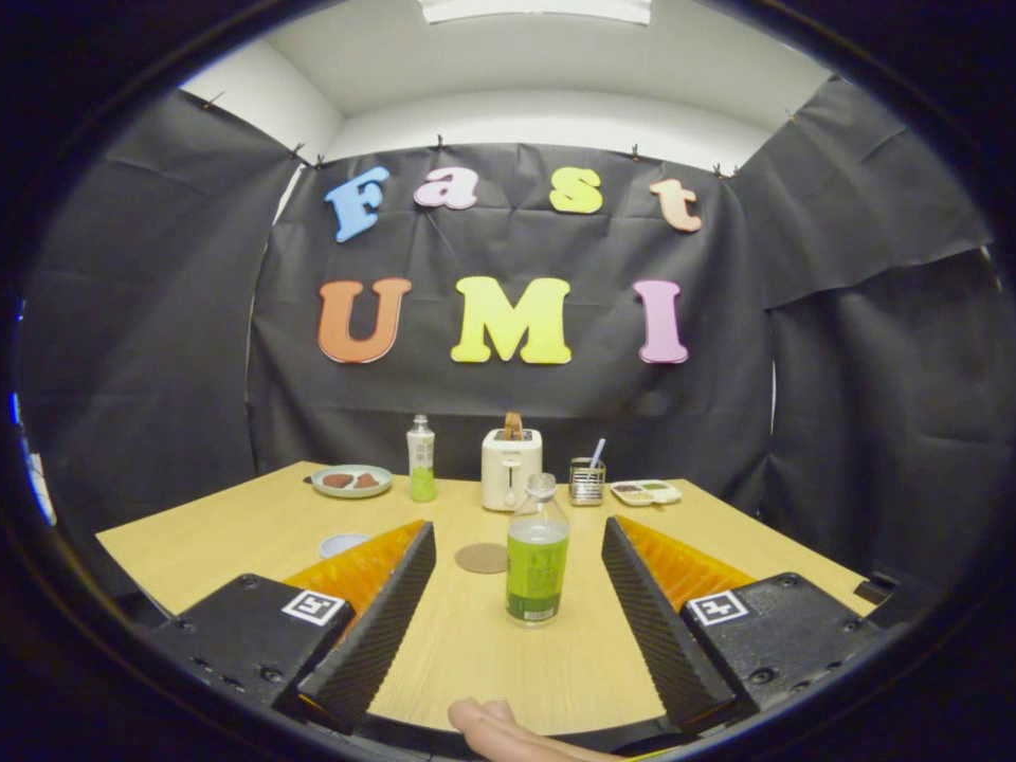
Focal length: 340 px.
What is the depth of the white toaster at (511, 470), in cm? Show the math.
True size ≈ 12.1 cm
Edge pixels: (482, 470), (541, 470)
Apparent size = 541 − 482 = 59 px
Depth = focal length × true size ÷ apparent size = 340 × 12.1 ÷ 59 = 69.7 cm
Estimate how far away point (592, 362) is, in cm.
97.5
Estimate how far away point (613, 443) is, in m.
0.962
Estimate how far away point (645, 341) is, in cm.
97.7
